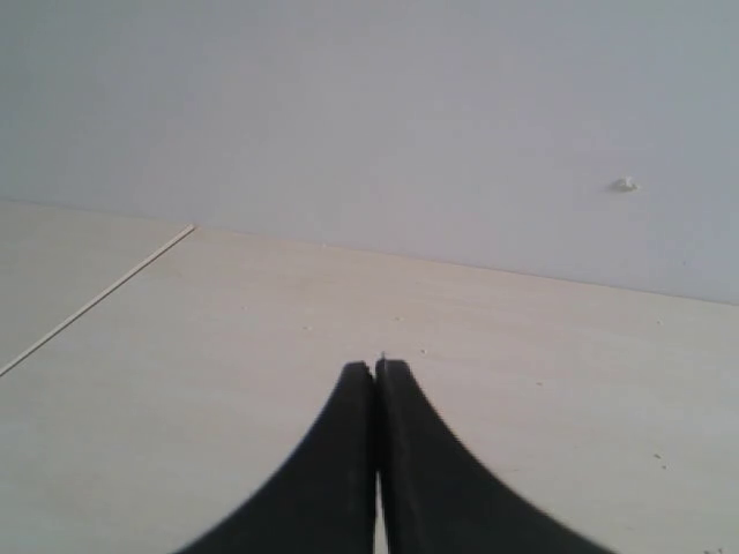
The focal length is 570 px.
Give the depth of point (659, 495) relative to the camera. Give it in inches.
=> 15.6in
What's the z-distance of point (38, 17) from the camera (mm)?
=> 688mm
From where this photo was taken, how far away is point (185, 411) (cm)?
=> 44.3cm
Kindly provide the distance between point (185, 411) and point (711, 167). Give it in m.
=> 0.573m
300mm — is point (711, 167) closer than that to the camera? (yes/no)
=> no
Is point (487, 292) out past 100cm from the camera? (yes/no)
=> no
